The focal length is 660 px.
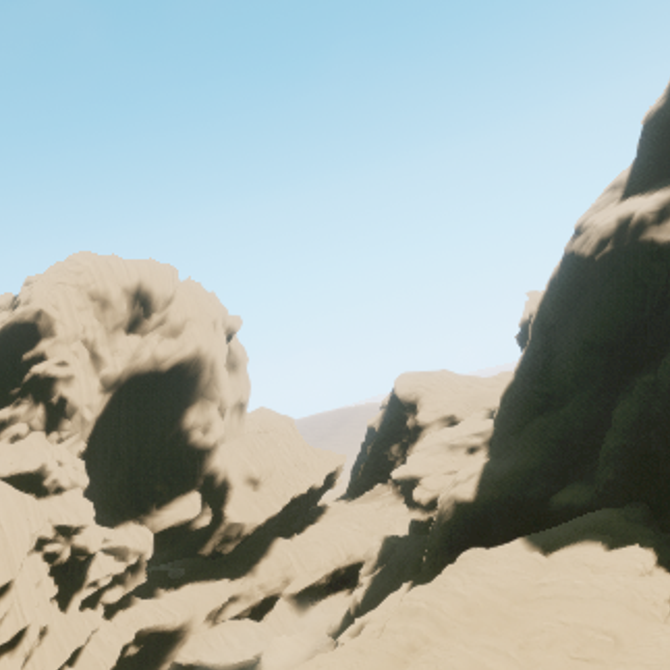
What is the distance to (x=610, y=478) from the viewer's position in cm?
3971

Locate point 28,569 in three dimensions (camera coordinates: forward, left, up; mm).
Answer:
(53180, 23914, -18470)

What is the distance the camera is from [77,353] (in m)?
66.2

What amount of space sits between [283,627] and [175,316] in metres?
38.3

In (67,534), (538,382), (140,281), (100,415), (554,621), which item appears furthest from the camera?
(140,281)

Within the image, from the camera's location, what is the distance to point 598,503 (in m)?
39.6

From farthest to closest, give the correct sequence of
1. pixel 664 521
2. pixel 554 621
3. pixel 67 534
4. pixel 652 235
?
1. pixel 67 534
2. pixel 652 235
3. pixel 664 521
4. pixel 554 621

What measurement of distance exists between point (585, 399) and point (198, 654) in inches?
1905

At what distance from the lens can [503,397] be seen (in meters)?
58.0

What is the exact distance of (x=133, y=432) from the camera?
73.0 meters

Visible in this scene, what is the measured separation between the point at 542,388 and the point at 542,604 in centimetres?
2514

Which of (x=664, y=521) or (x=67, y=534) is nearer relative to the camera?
(x=664, y=521)

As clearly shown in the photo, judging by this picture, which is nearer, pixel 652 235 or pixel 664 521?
pixel 664 521

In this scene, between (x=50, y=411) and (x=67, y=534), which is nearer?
(x=67, y=534)

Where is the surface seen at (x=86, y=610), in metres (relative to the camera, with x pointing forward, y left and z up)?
(61.64, 22.60, -25.33)

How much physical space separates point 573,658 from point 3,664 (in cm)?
3947

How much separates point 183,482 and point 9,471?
26.1 meters

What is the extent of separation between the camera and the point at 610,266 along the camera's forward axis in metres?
44.0

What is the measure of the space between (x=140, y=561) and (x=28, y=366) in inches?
956

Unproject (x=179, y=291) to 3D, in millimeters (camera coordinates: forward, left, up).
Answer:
(77677, 17714, 4858)

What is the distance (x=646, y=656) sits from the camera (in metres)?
25.3

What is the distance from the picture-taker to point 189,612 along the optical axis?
71.3m

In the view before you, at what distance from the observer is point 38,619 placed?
2022 inches
